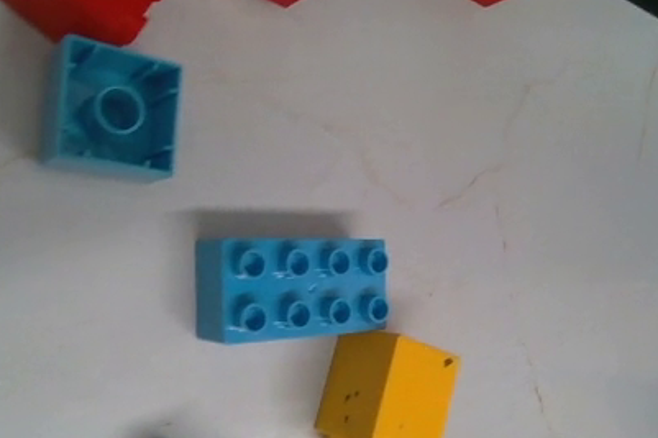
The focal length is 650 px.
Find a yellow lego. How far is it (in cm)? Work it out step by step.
Position in the image: (386, 399)
Edge pixels: (326, 384), (447, 414)
Span in the image = sqrt((447 - 326)**2 + (414 - 384)**2) = 125 px
Actual span ~ 4.3 cm
Depth = focal length * actual span / span in the image = 650 * 4.3 / 125 = 22.4 cm
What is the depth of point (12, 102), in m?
0.174
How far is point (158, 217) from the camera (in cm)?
19.8
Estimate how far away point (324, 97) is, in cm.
23.5
